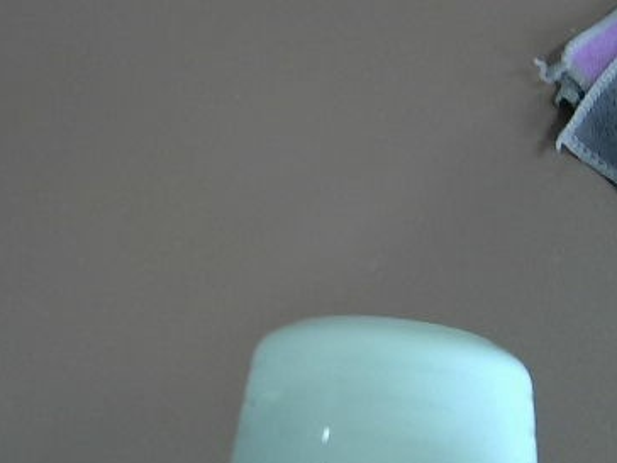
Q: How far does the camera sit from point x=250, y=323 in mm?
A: The depth is 359mm.
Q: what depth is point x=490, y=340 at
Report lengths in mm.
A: 353mm, roughly.
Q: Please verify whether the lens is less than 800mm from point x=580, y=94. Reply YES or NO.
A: YES
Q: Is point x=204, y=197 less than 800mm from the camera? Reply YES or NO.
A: YES
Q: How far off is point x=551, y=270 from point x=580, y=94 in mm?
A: Roughly 86mm.
